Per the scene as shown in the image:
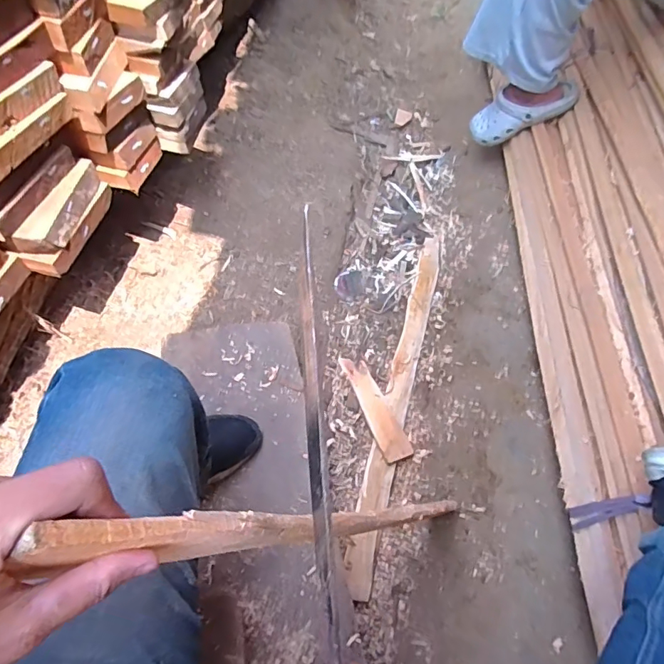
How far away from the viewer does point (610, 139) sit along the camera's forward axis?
3.348 feet

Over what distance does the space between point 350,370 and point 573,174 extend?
25.66 inches

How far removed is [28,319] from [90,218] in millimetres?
225

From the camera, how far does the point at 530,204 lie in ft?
3.60

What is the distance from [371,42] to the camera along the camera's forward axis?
171.6 centimetres

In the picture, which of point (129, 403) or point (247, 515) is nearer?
point (247, 515)

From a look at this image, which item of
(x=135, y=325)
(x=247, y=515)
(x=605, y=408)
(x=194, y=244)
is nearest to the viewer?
(x=247, y=515)

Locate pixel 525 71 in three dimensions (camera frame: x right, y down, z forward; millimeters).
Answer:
(434, -584, 1066)

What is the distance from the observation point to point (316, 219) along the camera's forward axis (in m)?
1.18

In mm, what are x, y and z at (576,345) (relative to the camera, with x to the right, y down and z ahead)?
(448, 24, 870)

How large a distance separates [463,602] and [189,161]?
1176 mm

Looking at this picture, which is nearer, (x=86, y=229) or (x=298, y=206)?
(x=86, y=229)

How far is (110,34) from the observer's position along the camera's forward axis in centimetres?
77.2

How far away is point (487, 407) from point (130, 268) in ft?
2.73

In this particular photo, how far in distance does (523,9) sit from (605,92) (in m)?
0.29

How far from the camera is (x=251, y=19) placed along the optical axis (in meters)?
1.59

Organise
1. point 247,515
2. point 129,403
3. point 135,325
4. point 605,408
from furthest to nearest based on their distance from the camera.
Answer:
point 135,325 > point 605,408 > point 129,403 > point 247,515

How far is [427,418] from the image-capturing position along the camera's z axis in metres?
1.03

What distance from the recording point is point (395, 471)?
3.265ft

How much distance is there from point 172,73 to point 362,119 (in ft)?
2.52

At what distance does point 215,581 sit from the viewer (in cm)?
70.7

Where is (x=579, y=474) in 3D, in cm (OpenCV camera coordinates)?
(40.7, 23.4, 78.3)
